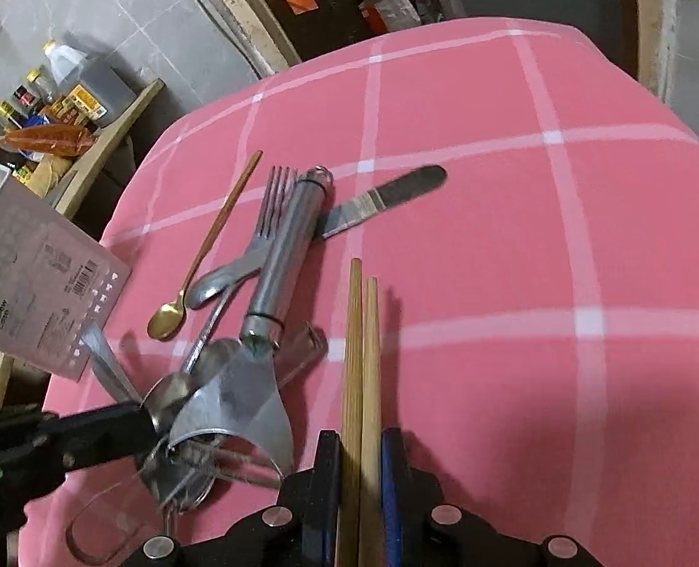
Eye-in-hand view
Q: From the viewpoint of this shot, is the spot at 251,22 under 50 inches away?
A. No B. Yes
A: B. Yes
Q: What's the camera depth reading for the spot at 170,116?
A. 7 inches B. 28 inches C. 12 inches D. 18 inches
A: B. 28 inches
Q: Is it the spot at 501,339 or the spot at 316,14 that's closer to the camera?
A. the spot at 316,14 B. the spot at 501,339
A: B. the spot at 501,339
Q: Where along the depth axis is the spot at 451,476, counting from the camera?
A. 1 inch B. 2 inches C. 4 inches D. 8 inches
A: C. 4 inches
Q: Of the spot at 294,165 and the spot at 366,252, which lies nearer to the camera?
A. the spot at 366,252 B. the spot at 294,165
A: A. the spot at 366,252
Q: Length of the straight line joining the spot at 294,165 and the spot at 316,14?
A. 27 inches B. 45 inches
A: B. 45 inches
